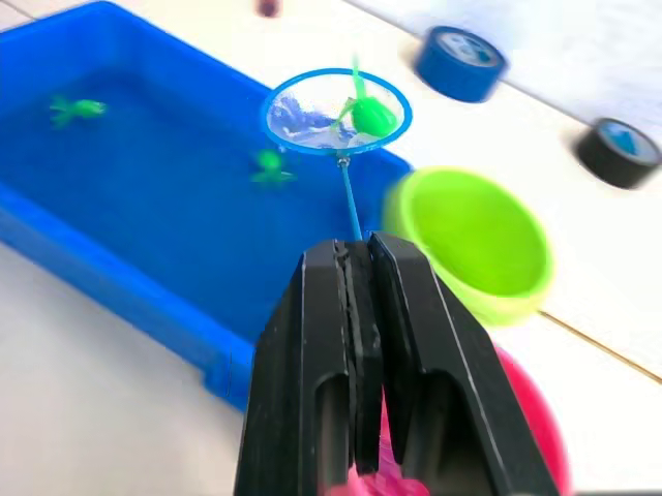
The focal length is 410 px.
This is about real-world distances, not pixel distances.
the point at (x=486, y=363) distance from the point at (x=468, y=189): 26.0 centimetres
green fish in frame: yes
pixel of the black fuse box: black fuse box not visible
